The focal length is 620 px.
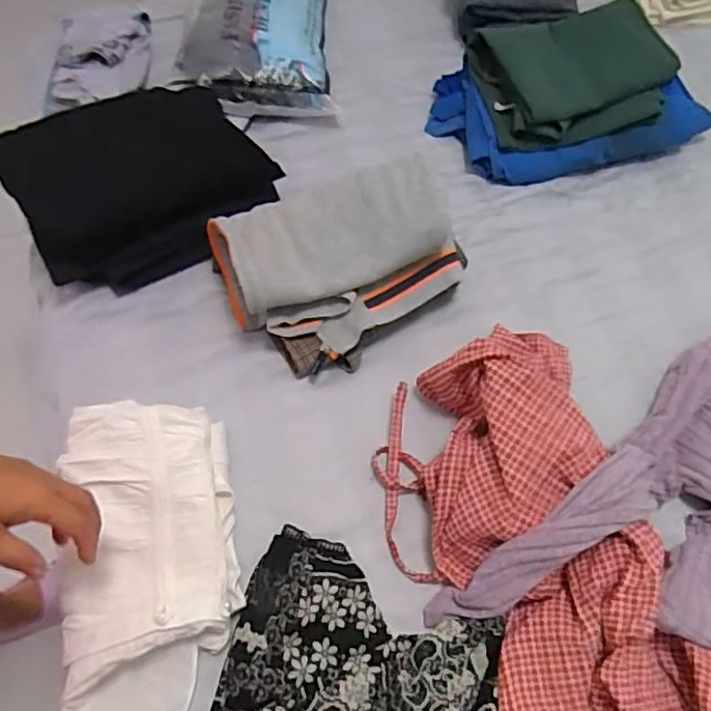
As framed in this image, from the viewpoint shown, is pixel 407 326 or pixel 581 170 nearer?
pixel 407 326

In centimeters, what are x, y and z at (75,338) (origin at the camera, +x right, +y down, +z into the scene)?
(-35.5, -2.1, 80.0)

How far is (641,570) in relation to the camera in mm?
573

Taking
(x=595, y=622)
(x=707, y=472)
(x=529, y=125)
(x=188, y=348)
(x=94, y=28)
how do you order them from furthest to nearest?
(x=94, y=28), (x=529, y=125), (x=188, y=348), (x=707, y=472), (x=595, y=622)

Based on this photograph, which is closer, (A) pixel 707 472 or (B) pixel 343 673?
(B) pixel 343 673

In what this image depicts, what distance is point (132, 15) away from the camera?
1010mm

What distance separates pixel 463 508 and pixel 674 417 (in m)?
0.28

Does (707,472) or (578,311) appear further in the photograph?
(578,311)

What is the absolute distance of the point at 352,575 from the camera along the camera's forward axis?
638mm

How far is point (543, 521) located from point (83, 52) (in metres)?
0.93

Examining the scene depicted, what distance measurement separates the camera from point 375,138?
945mm

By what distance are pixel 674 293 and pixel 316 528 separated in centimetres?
55.0

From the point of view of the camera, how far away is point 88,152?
0.81 meters

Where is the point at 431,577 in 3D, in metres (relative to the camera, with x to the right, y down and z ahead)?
(0.080, 0.234, 0.648)

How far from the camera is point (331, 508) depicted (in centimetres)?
69.1

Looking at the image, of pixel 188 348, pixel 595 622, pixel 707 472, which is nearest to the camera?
pixel 595 622

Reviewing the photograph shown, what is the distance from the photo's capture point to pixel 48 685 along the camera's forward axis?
106.5 centimetres

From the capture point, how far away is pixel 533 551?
1.908ft

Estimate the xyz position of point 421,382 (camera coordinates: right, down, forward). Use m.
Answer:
(0.077, 0.033, 0.719)

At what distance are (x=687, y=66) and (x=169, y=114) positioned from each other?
824 millimetres

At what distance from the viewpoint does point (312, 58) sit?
955mm

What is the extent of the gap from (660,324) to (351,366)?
15.46 inches

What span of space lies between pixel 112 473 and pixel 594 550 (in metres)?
0.48
